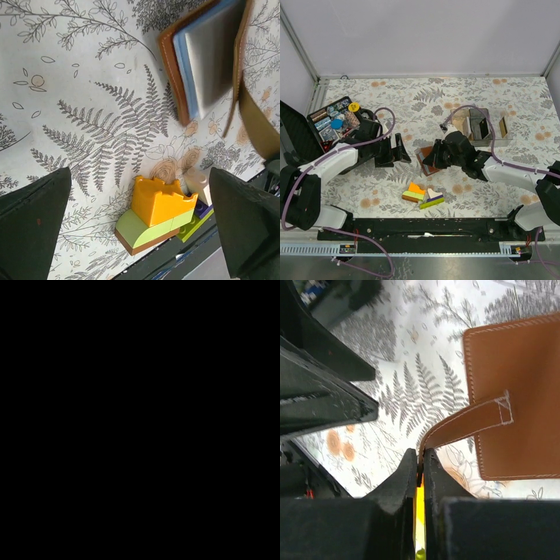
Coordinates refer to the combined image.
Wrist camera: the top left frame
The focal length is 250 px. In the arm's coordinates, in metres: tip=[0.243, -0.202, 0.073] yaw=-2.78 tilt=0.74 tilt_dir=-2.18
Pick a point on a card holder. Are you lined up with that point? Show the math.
Card holder: pixel (173, 64)
Spot straight below the gripper: (92, 136)
Gap right in the picture ≈ 0.066 m
Gap up in the picture ≈ 0.050 m
Picture right, in the arm's axes = (cos(yaw), sin(yaw)) = (cos(-2.78), sin(-2.78)) = (-0.935, -0.354)
Picture up, in the arm's axes = (-sin(yaw), cos(yaw)) = (0.354, -0.935)
Move = gap right × picture right + gap up × picture up = 0.066 × (-0.935, -0.354) + 0.050 × (0.354, -0.935) = (-0.044, -0.070) m
Goal = tip + move = (0.243, -0.202) + (-0.044, -0.070) = (0.199, -0.272) m
Length of the move = √((-0.044)² + (-0.070)²) = 0.083 m
Lined up (within 0.02 m)? 0.083 ≥ 0.02, so no
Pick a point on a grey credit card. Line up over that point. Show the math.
Grey credit card: pixel (214, 55)
Spot straight below the gripper: (92, 136)
Gap right in the picture ≈ 0.111 m
Gap up in the picture ≈ 0.053 m
Picture right, in the arm's axes = (cos(yaw), sin(yaw)) = (cos(-2.78), sin(-2.78)) = (-0.935, -0.354)
Picture up, in the arm's axes = (-sin(yaw), cos(yaw)) = (0.354, -0.935)
Move = gap right × picture right + gap up × picture up = 0.111 × (-0.935, -0.354) + 0.053 × (0.354, -0.935) = (-0.085, -0.089) m
Goal = tip + move = (0.243, -0.202) + (-0.085, -0.089) = (0.158, -0.291) m
Length of the move = √((-0.085)² + (-0.089)²) = 0.123 m
Lined up to begin with (within 0.02 m)? 0.123 ≥ 0.02, so no
